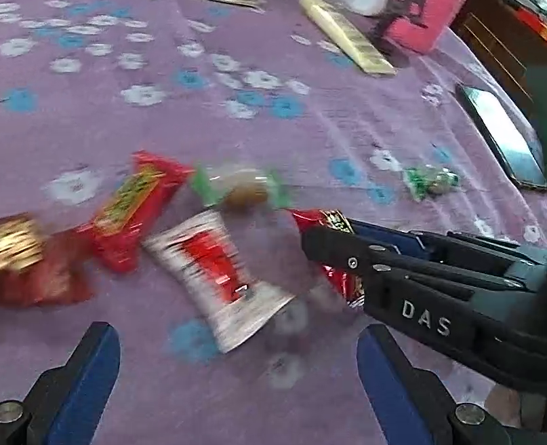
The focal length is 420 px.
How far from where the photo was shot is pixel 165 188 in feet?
0.677

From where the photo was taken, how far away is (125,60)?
284 mm

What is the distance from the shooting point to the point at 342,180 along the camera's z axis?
0.284m

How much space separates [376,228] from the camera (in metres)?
0.219

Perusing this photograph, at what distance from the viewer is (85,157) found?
0.218 metres

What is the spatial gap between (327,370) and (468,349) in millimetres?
89

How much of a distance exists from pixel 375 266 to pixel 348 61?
0.326 metres

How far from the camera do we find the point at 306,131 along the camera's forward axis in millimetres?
304

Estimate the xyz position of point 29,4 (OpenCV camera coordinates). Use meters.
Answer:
(-0.220, -0.202, 0.297)

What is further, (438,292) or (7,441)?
(438,292)

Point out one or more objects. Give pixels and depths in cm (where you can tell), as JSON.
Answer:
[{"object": "crinkled red packet", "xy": [11, 260], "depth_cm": 13.7}, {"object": "phone", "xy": [503, 134], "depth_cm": 43.1}, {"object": "green-ended clear packet", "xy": [242, 188]}, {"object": "long red bar", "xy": [137, 209], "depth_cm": 19.2}]

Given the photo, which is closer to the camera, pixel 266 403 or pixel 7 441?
pixel 7 441

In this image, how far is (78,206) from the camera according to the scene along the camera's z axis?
19.8 cm

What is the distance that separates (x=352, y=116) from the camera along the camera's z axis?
1.125 feet

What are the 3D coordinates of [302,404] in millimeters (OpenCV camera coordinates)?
(14, 83, 177)

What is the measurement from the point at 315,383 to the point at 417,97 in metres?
0.343

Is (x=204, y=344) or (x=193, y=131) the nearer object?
(x=204, y=344)

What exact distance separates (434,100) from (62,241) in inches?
16.01
